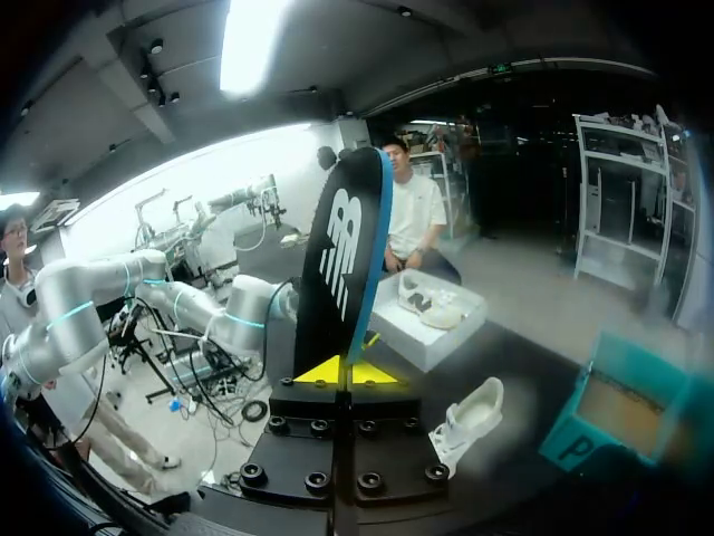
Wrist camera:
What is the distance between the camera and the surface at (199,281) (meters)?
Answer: Depth: 2.87 m.
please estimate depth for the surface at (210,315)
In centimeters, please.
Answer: Approximately 46 cm.
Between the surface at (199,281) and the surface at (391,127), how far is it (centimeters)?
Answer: Straight line: 465 cm.
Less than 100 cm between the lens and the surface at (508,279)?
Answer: No.
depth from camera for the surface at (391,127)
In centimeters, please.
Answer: I'd say 434 cm.
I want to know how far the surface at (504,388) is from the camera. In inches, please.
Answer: Close to 17 in.
